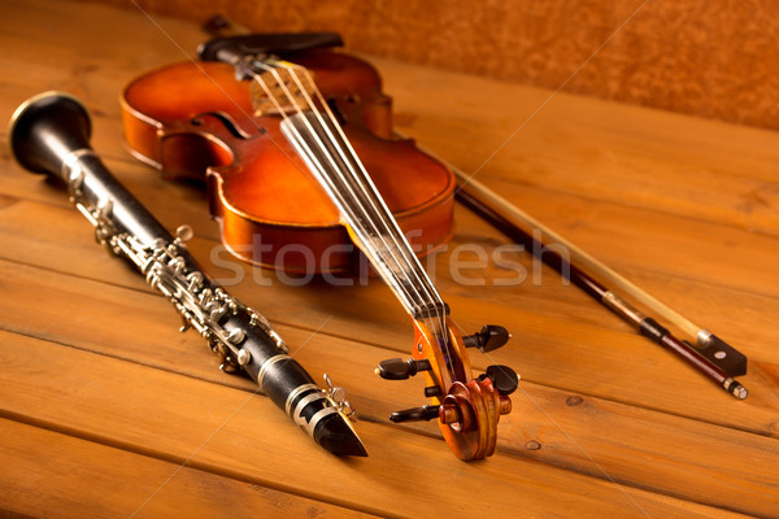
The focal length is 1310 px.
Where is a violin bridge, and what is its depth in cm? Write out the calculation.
Pixel: (282, 90)
Endpoints: (251, 94), (314, 84)
Size in pixels = sqrt((314 - 251)**2 + (94 - 84)**2) = 64 px
Real size ~ 5.0 cm
Depth = focal length * real size / size in pixels = 1310 * 5.0 / 64 = 102.3 cm
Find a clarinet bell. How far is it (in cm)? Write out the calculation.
Pixel: (48, 131)
Endpoints: (18, 162), (79, 101)
Size in pixels = sqrt((79 - 18)**2 + (162 - 101)**2) = 86 px
Real size ~ 6.5 cm
Depth = focal length * real size / size in pixels = 1310 * 6.5 / 86 = 99.0 cm
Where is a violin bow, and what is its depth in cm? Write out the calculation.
Pixel: (586, 280)
Endpoints: (396, 132), (747, 392)
Size in pixels = sqrt((747 - 396)**2 + (392 - 132)**2) = 437 px
Real size ~ 30.9 cm
Depth = focal length * real size / size in pixels = 1310 * 30.9 / 437 = 92.6 cm
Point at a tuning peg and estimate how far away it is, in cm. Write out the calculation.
Pixel: (401, 367)
Endpoints: (377, 371), (429, 365)
Size in pixels = sqrt((429 - 377)**2 + (371 - 365)**2) = 52 px
Real size ~ 3.0 cm
Depth = focal length * real size / size in pixels = 1310 * 3.0 / 52 = 75.6 cm
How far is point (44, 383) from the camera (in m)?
0.82
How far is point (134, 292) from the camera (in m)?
0.91
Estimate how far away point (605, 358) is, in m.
0.87
